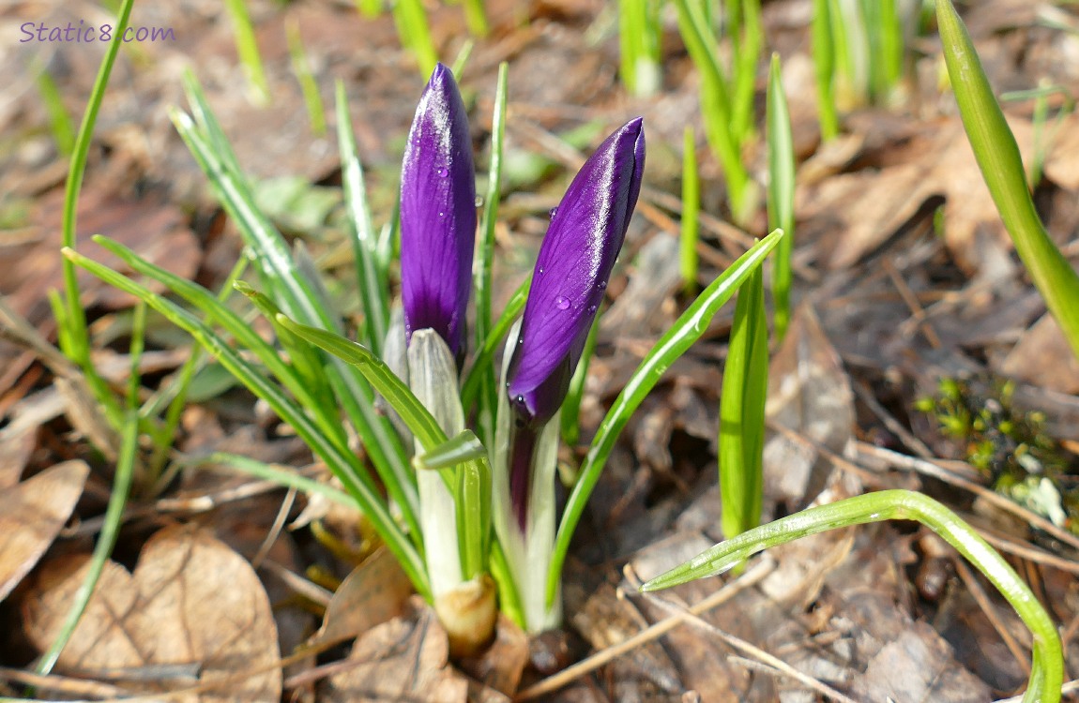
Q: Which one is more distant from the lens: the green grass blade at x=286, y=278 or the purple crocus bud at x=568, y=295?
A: green grass blade
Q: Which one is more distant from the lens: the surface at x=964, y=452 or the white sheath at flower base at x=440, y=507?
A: surface at x=964, y=452
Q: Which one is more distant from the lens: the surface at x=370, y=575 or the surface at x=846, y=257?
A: surface at x=846, y=257
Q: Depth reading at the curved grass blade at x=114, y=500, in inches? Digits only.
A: 6.7
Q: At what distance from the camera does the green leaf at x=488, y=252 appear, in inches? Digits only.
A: 6.1
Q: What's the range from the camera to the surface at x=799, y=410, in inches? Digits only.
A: 7.1
